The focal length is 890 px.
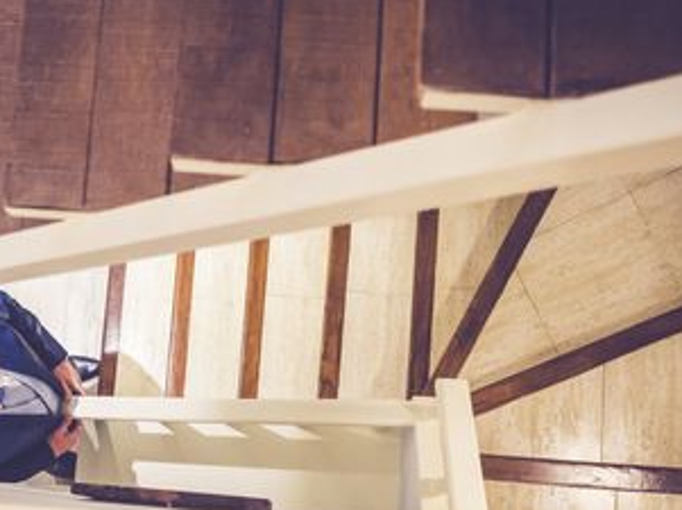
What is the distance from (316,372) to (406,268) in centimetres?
52

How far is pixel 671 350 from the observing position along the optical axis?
342 cm

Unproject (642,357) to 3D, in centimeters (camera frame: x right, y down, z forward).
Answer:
(107, 38, 341)

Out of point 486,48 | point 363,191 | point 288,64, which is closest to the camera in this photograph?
point 363,191

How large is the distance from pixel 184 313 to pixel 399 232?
34.7 inches

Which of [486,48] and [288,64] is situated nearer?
[486,48]

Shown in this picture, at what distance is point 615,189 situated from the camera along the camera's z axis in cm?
364

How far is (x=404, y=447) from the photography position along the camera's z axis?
76.8 inches

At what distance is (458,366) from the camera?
314cm

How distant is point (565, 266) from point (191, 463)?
1858 millimetres

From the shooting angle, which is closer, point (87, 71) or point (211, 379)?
point (87, 71)

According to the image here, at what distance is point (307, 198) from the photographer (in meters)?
0.78

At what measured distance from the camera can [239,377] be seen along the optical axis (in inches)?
129

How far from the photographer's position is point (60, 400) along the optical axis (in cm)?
328

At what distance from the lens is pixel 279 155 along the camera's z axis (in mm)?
1212

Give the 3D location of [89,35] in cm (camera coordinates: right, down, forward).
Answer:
(-40, -35, 141)

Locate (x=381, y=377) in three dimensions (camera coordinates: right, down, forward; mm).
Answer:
(146, 453, 3334)

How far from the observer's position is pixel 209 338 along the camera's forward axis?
334 centimetres

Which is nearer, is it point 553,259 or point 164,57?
point 164,57

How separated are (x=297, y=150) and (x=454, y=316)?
2356 millimetres

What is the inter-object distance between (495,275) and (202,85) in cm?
221

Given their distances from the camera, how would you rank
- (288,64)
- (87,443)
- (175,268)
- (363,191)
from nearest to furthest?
(363,191) → (288,64) → (87,443) → (175,268)

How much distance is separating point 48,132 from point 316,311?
2104 millimetres
